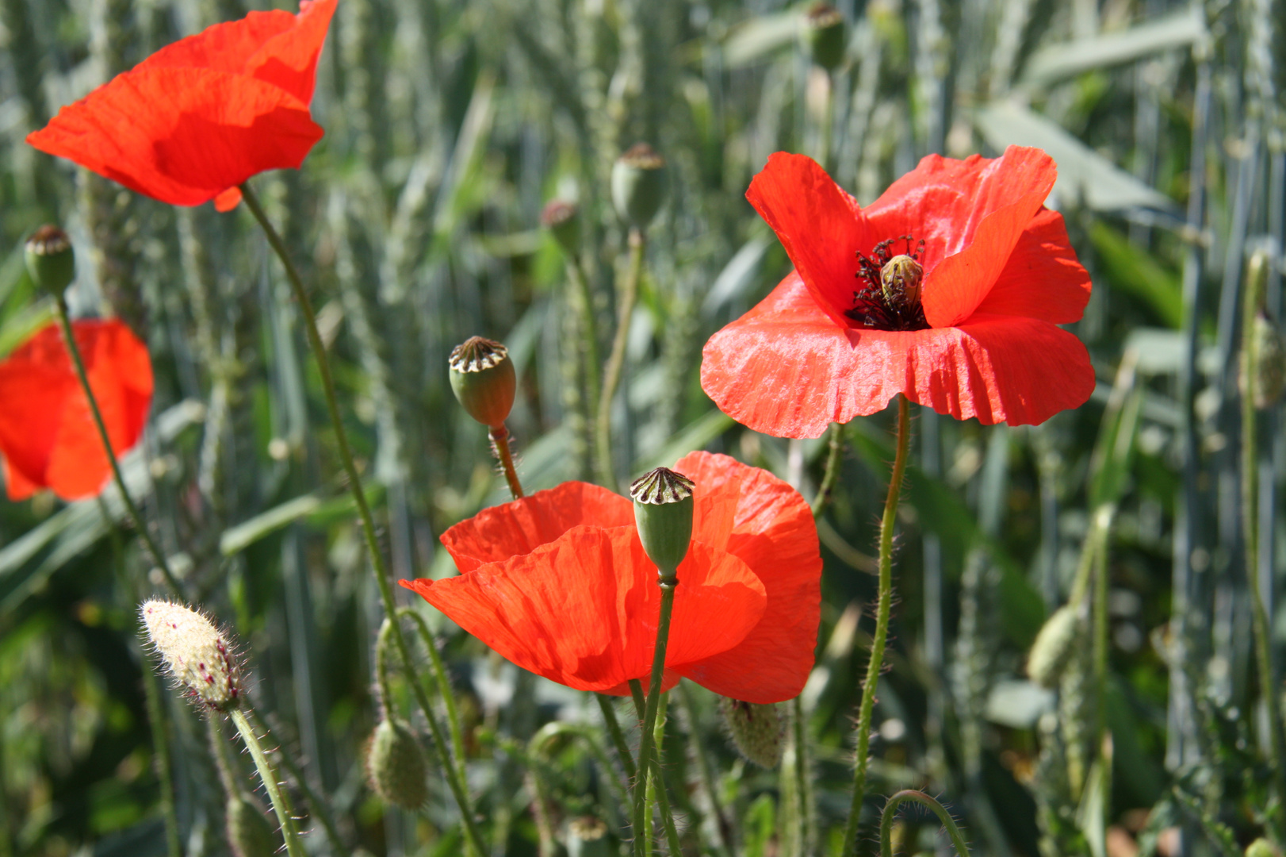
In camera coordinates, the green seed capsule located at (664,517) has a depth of 21.9 cm.
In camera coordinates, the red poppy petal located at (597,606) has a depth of 23.7 cm.
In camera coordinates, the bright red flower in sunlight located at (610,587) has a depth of 23.8 cm.
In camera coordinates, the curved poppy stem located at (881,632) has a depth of 25.4 cm.
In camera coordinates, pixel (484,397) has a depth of 25.5 cm.
